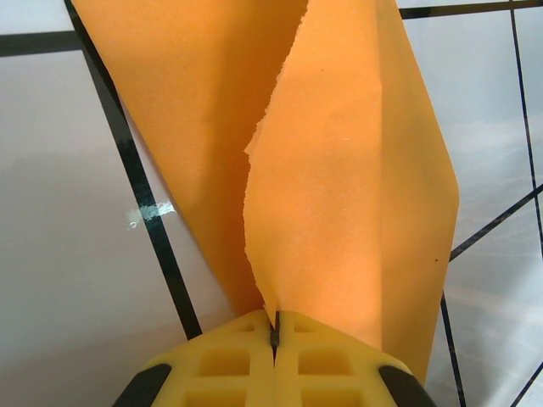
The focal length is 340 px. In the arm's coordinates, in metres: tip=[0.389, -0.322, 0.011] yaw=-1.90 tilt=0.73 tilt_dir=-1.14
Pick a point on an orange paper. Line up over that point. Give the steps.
Orange paper: at (339, 170)
Going straight down, the gripper lands at: (269, 324)
Offset right in the image ~ 0.018 m
Offset up in the image ~ 0.044 m
Image right, in the arm's axes = (cos(yaw), sin(yaw)) = (cos(-1.90), sin(-1.90)) = (-0.323, -0.946)
Image up, in the arm's axes = (-sin(yaw), cos(yaw)) = (0.946, -0.323)
Move = offset right * image right + offset up * image up = 0.018 * (-0.323, -0.946) + 0.044 * (0.946, -0.323) = (0.036, -0.031) m
New position = tip + move = (0.389, -0.322) + (0.036, -0.031) = (0.425, -0.353) m
Distance to move = sqrt(0.036**2 + (-0.031)**2) = 0.048 m
Already lined up (within 0.02 m)? 0.048 >= 0.02, so no
